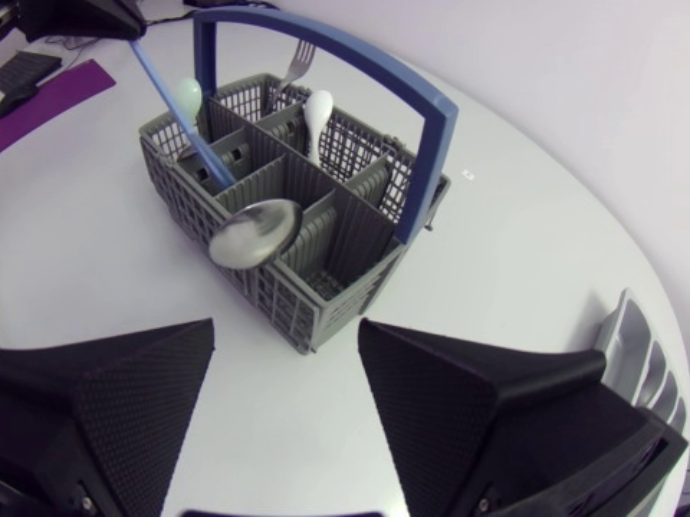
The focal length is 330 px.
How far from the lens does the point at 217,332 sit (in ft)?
0.864

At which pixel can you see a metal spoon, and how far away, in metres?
(256, 234), 0.132 metres

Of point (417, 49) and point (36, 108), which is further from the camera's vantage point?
point (417, 49)

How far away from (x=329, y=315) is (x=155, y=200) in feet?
0.866

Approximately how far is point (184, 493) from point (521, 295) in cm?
39.2

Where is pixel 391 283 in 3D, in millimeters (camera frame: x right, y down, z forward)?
(47, 25, 323)

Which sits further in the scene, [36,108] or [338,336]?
[36,108]

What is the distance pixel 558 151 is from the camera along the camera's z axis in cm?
55.1

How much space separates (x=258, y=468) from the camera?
21.0 centimetres

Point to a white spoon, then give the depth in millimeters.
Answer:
[318,106], 267 millimeters

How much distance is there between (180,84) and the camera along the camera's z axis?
227 mm

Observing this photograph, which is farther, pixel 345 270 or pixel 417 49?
pixel 417 49

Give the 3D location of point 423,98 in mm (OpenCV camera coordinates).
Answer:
(37, -70, 131)

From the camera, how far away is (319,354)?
27.2cm

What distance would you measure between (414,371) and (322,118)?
0.244 m

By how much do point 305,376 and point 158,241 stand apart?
20.0 cm

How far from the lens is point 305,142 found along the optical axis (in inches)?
12.37

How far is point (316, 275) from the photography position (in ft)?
0.960

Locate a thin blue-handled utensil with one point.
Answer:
(177, 118)

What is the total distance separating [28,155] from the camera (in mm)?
321
